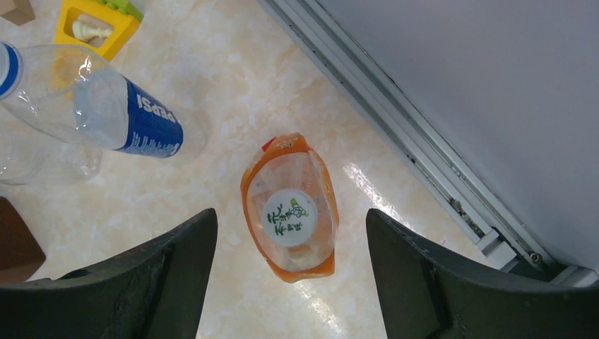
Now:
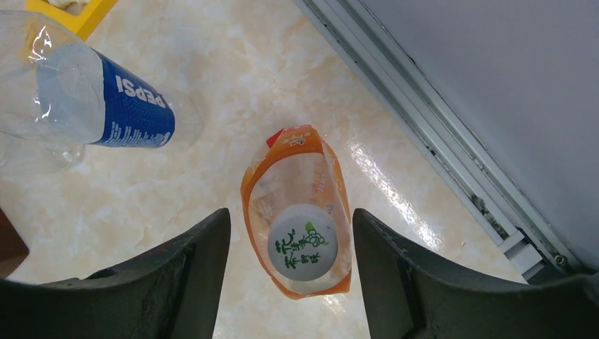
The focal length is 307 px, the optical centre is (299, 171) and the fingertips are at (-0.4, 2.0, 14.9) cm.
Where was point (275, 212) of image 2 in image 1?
[268, 197]
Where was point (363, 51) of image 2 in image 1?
[348, 73]
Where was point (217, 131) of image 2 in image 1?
[219, 145]
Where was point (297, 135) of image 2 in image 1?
[286, 140]
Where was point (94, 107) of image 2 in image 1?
[119, 119]
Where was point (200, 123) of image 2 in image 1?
[204, 138]
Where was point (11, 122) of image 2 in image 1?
[56, 130]
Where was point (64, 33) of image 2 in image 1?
[101, 60]
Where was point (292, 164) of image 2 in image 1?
[283, 164]
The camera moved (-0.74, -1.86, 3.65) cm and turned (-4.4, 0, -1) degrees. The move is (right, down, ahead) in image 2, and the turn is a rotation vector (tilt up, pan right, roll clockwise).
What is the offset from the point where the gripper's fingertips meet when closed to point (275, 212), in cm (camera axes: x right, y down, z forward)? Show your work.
Same point in image 1: (268, 197)
Lens distortion: small
With the camera's turn undone = (268, 197) rotated by (4.4, 0, 1) degrees = (268, 173)
Disparity in y = 173 − 212 = -39 px
Pixels from centre = 173 − 171 = 2 px
Depth = (focal length × move down − pixels from centre × move ahead) ÷ disparity = (307 × (-1.86) − 2 × 3.65) ÷ (-39) = (-571.02 − 7.3) ÷ (-39) = -578.32 ÷ (-39) = 14.8 cm
Right of the camera = (x − centre x) × depth ÷ focal length = (275 − 299) × 14.8 ÷ 307 = -1.2 cm
Down from the camera = (y − centre y) × depth ÷ focal length = (212 − 171) × 14.8 ÷ 307 = 2.0 cm
Offset = (right, down, depth) − fingertips = (-1.2, 2.0, 14.8) − (-0.4, 2.0, 14.9) = (-0.8, 0.0, -0.1) cm
Between the fingers? yes
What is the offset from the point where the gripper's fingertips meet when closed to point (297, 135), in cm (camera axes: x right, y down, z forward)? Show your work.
Same point in image 1: (286, 140)
Lens distortion: small
With the camera's turn undone = (286, 140) rotated by (4.4, 0, 1) degrees = (287, 116)
Disparity in y = 116 − 135 = -19 px
Pixels from centre = 116 − 171 = -55 px
Depth = (focal length × move down − pixels from centre × move ahead) ÷ disparity = (307 × (-1.86) − (-55) × 3.65) ÷ (-19) = (-571.02 − (-200.75)) ÷ (-19) = -370.27 ÷ (-19) = 19.5 cm
Right of the camera = (x − centre x) × depth ÷ focal length = (297 − 299) × 19.5 ÷ 307 = -0.1 cm
Down from the camera = (y − centre y) × depth ÷ focal length = (135 − 171) × 19.5 ÷ 307 = -2.3 cm
Offset = (right, down, depth) − fingertips = (-0.1, -2.3, 19.5) − (-0.4, 2.0, 14.9) = (0.3, -4.3, 4.6) cm
Between the fingers? no
